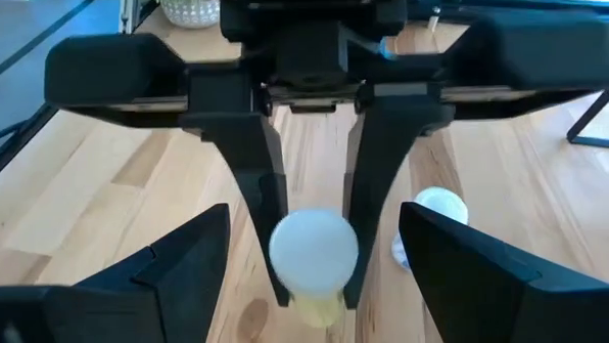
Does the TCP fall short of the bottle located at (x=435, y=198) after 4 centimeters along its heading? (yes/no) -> Yes.
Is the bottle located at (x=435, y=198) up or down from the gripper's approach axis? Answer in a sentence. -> For pointing at the bottle located at (x=435, y=198), the required vertical shift in gripper coordinates is down.
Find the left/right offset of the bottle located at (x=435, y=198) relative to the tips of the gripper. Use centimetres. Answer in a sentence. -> The lateral offset of the bottle located at (x=435, y=198) from the gripper fingertips is 8.1 centimeters to the right.
